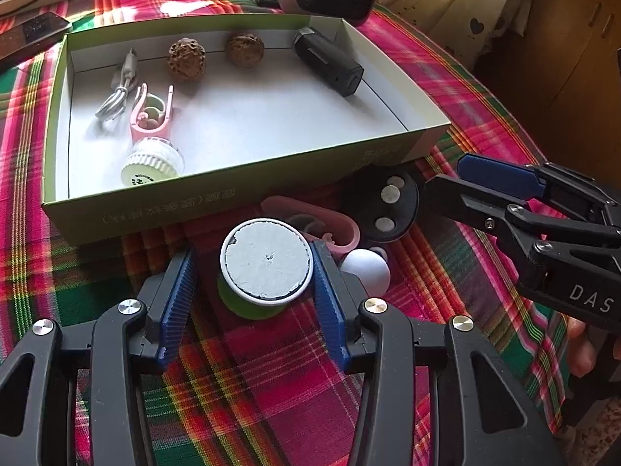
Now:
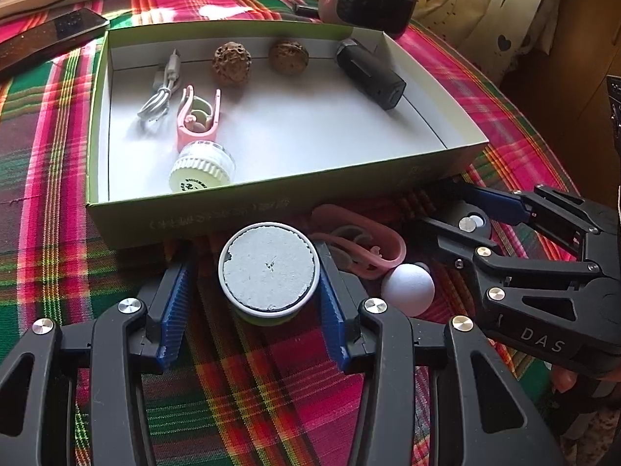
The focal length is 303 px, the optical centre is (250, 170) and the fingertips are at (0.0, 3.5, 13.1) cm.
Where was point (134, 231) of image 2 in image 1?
[90, 227]
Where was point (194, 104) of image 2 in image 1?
[148, 101]
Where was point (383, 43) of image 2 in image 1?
[343, 30]
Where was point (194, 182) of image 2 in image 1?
[144, 177]
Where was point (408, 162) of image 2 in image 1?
[361, 147]
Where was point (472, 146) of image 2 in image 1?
[434, 128]
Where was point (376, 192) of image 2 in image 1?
[326, 179]
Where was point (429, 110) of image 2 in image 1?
[390, 94]
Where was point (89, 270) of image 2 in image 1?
[53, 267]
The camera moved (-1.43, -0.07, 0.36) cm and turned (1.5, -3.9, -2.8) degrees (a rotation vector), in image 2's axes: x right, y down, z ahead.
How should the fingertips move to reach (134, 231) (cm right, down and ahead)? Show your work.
Match in image 1: (90, 227)
Lens distortion: too large to triangulate
Estimated depth ≈ 11.1 cm
Right of the camera ≈ -4.6 cm
Down from the camera ≈ 2.4 cm
From the fingertips = (right, down, depth) - fingertips = (-4.6, 2.4, 11.1) - (0.0, 3.5, 13.1) = (-4.6, -1.1, -2.0) cm
Between the fingers? maybe
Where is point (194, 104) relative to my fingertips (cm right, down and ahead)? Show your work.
Match in image 1: (148, 101)
Lens distortion: too large to triangulate
Estimated depth ≈ 17.0 cm
Right of the camera = (x - centre x) × depth / focal length = (194 - 250) × 17.0 / 303 = -3.1 cm
Down from the camera = (y - centre y) × depth / focal length = (104 - 170) × 17.0 / 303 = -3.7 cm
From the fingertips = (right, down, depth) - fingertips = (-3.1, -3.7, 17.0) - (0.0, 3.5, 13.1) = (-3.1, -7.2, 3.9) cm
Between the fingers? no
